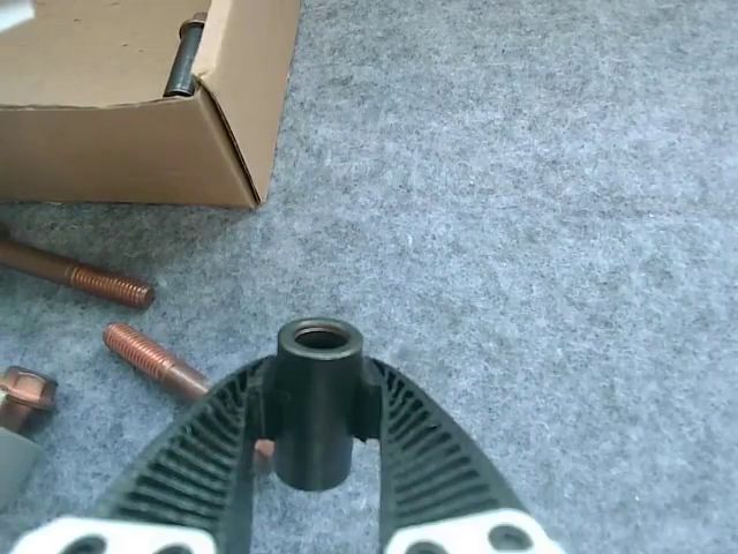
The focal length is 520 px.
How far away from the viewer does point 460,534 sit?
0.243ft

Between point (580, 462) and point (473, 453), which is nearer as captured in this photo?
point (473, 453)

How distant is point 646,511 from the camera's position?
0.496ft

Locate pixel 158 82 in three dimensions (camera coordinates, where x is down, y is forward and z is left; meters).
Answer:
(-0.081, 0.227, 0.088)

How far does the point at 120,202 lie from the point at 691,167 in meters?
0.214

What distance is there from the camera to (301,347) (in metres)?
0.111

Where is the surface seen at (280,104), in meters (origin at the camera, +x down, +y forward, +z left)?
(-0.066, 0.212, 0.033)

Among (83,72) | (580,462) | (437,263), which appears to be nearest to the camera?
(580,462)

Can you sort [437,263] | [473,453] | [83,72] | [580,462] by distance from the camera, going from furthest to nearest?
[83,72] > [437,263] > [580,462] > [473,453]

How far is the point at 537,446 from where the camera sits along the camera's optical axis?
0.524 feet

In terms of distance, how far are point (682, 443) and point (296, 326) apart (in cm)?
12.3

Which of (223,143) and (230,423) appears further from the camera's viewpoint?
(223,143)

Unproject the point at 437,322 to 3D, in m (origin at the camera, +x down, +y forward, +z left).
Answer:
(0.018, 0.176, -0.025)

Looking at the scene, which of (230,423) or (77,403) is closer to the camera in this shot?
(230,423)

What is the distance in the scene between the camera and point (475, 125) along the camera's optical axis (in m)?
0.207

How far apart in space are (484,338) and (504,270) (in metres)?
0.026

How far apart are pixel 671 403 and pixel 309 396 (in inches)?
4.69

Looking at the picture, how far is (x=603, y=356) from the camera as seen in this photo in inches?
6.67

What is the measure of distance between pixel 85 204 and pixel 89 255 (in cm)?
2.2

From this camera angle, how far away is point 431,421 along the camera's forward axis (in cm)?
10.1

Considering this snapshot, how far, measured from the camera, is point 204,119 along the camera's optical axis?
15.0 centimetres

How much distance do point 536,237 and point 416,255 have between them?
43 millimetres

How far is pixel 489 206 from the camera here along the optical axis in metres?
0.193
